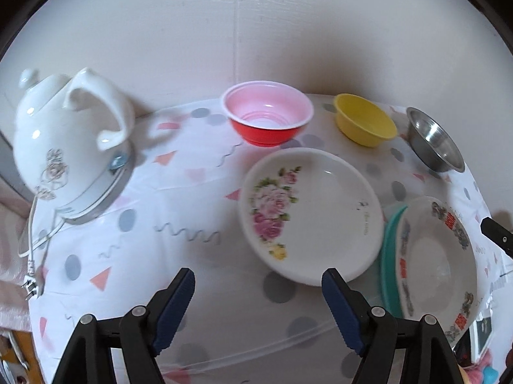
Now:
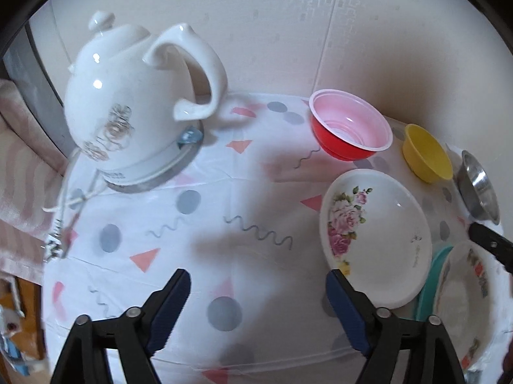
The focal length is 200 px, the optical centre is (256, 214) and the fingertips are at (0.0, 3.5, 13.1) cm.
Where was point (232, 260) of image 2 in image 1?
[167, 264]
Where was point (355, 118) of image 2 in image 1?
[273, 103]
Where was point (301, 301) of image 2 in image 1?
[241, 292]
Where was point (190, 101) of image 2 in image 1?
[110, 130]
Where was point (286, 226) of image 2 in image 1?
[214, 223]
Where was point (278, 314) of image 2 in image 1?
[220, 308]
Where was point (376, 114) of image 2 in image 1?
[294, 92]
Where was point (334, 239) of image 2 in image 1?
[263, 225]
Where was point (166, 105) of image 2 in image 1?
[91, 139]
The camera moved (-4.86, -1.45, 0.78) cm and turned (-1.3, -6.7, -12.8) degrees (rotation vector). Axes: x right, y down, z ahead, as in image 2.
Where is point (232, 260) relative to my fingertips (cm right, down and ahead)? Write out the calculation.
In image 1: (167, 264)
Lens distortion: too large to triangulate
Depth ≈ 17.5 cm
Right of the camera = (x − centre x) × depth / focal length = (232 − 256) × 17.5 / 200 = -2.1 cm
Down from the camera = (y − centre y) × depth / focal length = (260 − 214) × 17.5 / 200 = 4.0 cm
Offset = (right, down, depth) − fingertips = (-2.1, 4.0, 17.5) − (0.0, 3.5, 13.1) = (-2.1, 0.5, 4.4) cm
Would closing now pinch that exact spot? no
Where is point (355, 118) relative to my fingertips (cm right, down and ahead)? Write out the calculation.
In image 1: (273, 103)
Lens distortion: too large to triangulate
Depth ≈ 24.0 cm
Right of the camera ≈ 14.3 cm
Down from the camera ≈ -14.0 cm
Offset = (right, down, depth) − fingertips = (14.3, -14.0, 24.0) − (0.0, 3.5, 13.1) = (14.3, -17.5, 10.9) cm
Would closing now pinch that exact spot? no
